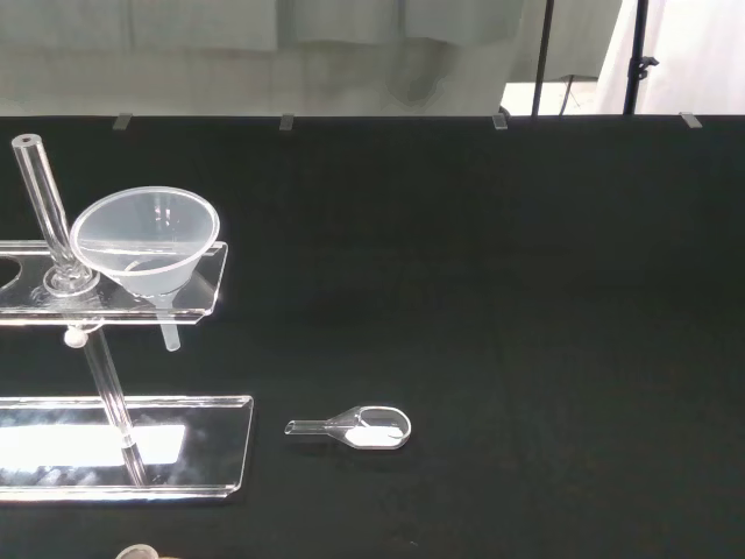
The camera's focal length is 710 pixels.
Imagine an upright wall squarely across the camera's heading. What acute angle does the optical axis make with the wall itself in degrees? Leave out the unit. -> 50
